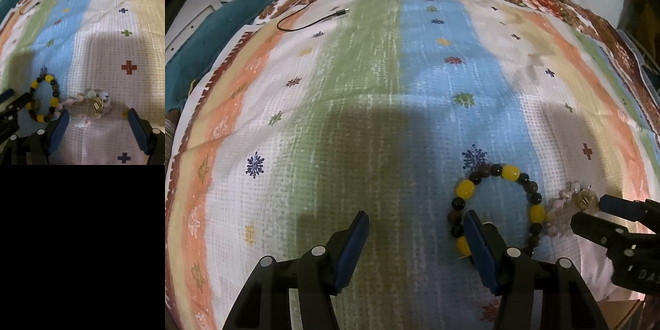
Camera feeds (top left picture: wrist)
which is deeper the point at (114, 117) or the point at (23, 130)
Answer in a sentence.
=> The point at (23, 130), it's more distant.
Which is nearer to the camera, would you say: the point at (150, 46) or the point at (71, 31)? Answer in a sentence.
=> Pretty sure it's the point at (150, 46).
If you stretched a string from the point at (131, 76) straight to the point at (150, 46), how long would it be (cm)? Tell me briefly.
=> 5.4 cm or so.
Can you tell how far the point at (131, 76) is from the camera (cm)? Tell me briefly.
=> 11.4 cm or so.
